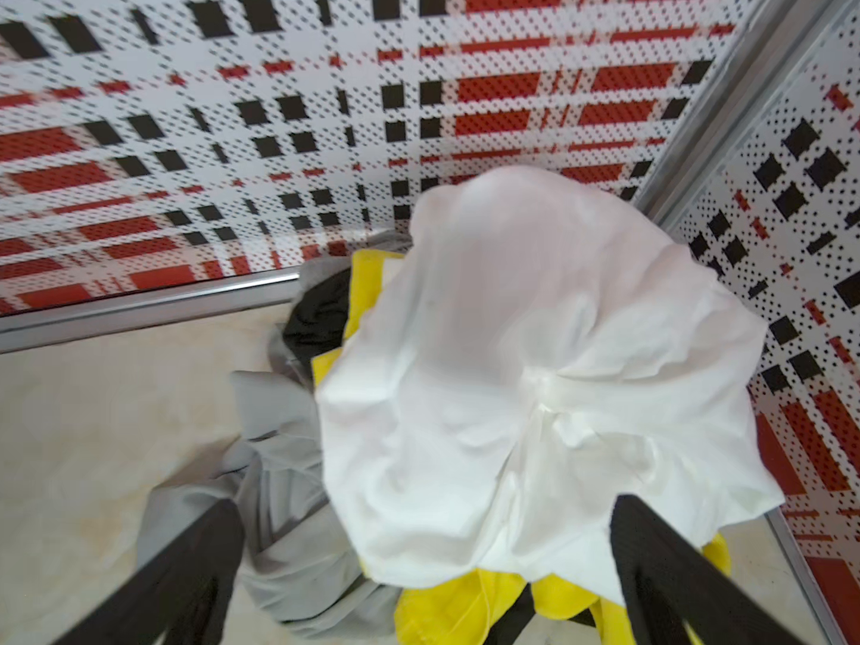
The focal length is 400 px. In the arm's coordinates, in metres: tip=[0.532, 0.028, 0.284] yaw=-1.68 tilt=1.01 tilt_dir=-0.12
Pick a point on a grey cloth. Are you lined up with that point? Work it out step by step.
Grey cloth: at (302, 577)
Where the gripper would land, going straight down: (423, 539)
Offset right in the picture ≈ -0.086 m
Offset up in the picture ≈ -0.020 m
Picture right, in the arm's axes = (cos(yaw), sin(yaw)) = (cos(-1.68), sin(-1.68)) = (-0.109, -0.994)
Picture up, in the arm's axes = (-sin(yaw), cos(yaw)) = (0.994, -0.109)
Move = offset right × picture right + offset up × picture up = -0.086 × (-0.109, -0.994) + (-0.020) × (0.994, -0.109) = (-0.011, 0.088) m
Target = tip + move = (0.532, 0.028) + (-0.011, 0.088) = (0.521, 0.116) m
Length of the move = √((-0.011)² + 0.088²) = 0.089 m
Lined up (within 0.02 m)? 0.089 ≥ 0.02, so no
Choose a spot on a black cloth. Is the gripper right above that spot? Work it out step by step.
Black cloth: at (314, 329)
Where the gripper would land, going straight down: (423, 539)
Offset right in the picture ≈ -0.089 m
Offset up in the picture ≈ 0.141 m
Picture right, in the arm's axes = (cos(yaw), sin(yaw)) = (cos(-1.68), sin(-1.68)) = (-0.109, -0.994)
Picture up, in the arm's axes = (-sin(yaw), cos(yaw)) = (0.994, -0.109)
Move = offset right × picture right + offset up × picture up = -0.089 × (-0.109, -0.994) + 0.141 × (0.994, -0.109) = (0.150, 0.073) m
Target = tip + move = (0.532, 0.028) + (0.150, 0.073) = (0.682, 0.101) m
Length of the move = √(0.150² + 0.073²) = 0.167 m
Lined up (within 0.02 m)? 0.167 ≥ 0.02, so no
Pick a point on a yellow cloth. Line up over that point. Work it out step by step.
Yellow cloth: at (445, 617)
Where the gripper would land, going straight down: (423, 539)
Offset right in the picture ≈ 0.015 m
Offset up in the picture ≈ -0.041 m
Picture right, in the arm's axes = (cos(yaw), sin(yaw)) = (cos(-1.68), sin(-1.68)) = (-0.109, -0.994)
Picture up, in the arm's axes = (-sin(yaw), cos(yaw)) = (0.994, -0.109)
Move = offset right × picture right + offset up × picture up = 0.015 × (-0.109, -0.994) + (-0.041) × (0.994, -0.109) = (-0.042, -0.010) m
Target = tip + move = (0.532, 0.028) + (-0.042, -0.010) = (0.490, 0.018) m
Length of the move = √((-0.042)² + (-0.010)²) = 0.043 m
Lined up already (within 0.02 m)? 0.043 ≥ 0.02, so no
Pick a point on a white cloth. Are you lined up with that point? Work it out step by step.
White cloth: at (540, 374)
Where the gripper would land, going straight down: (423, 539)
Offset right in the picture ≈ 0.056 m
Offset up in the picture ≈ 0.064 m
Picture right, in the arm's axes = (cos(yaw), sin(yaw)) = (cos(-1.68), sin(-1.68)) = (-0.109, -0.994)
Picture up, in the arm's axes = (-sin(yaw), cos(yaw)) = (0.994, -0.109)
Move = offset right × picture right + offset up × picture up = 0.056 × (-0.109, -0.994) + 0.064 × (0.994, -0.109) = (0.058, -0.063) m
Target = tip + move = (0.532, 0.028) + (0.058, -0.063) = (0.590, -0.035) m
Length of the move = √(0.058² + (-0.063)²) = 0.086 m
Lined up (within 0.02 m)? 0.086 ≥ 0.02, so no
